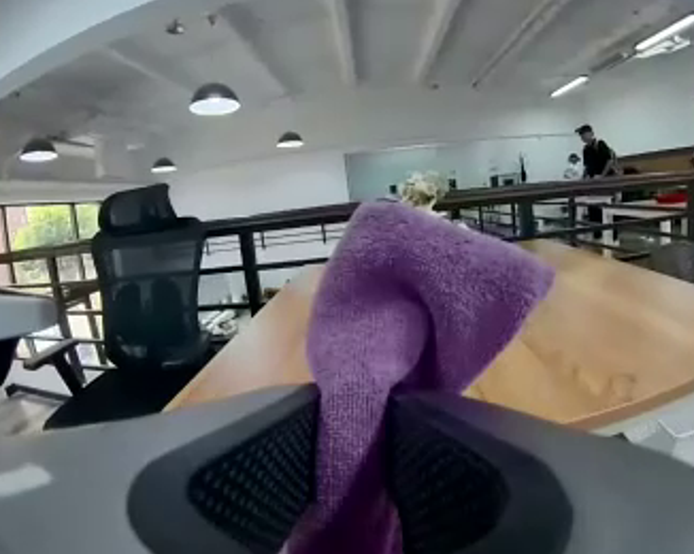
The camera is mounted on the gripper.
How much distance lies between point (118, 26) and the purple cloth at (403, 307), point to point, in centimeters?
It's about 216.8 centimeters.
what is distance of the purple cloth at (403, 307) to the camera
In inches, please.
I'd say 3.6 inches.
